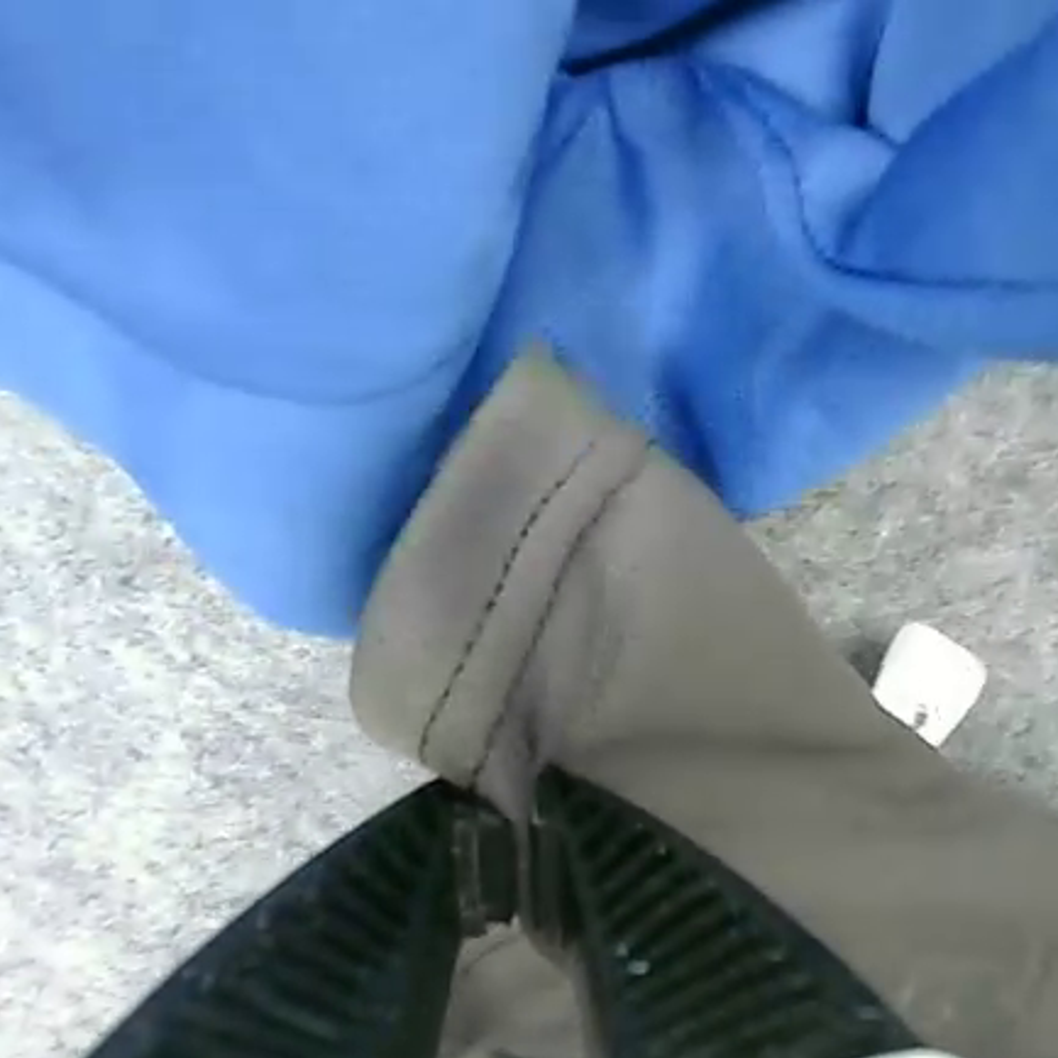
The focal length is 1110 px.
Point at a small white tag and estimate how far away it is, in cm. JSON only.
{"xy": [929, 682], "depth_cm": 17.0}
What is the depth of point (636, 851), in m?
0.108
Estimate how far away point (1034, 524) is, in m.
0.163
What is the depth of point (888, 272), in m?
0.104
